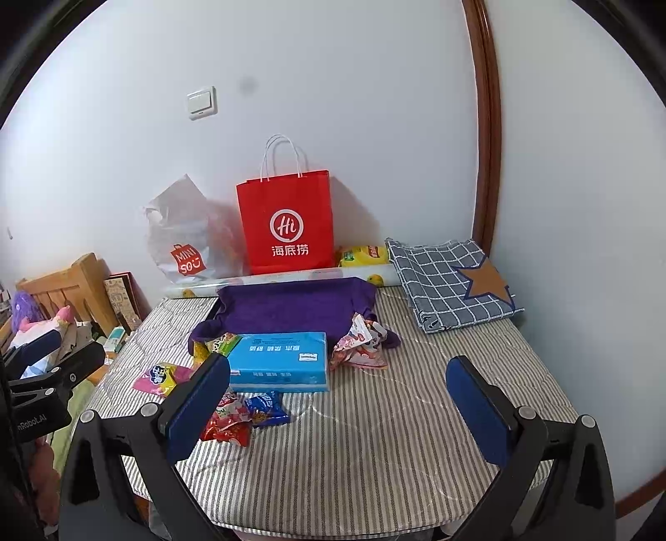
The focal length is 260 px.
the surface at (380,163) vs the surface at (236,395) closest = surface at (236,395)
viewer distance to the surface at (427,396) (cm) = 33.6
distance from camera to the surface at (497,325) (cm) = 45.9
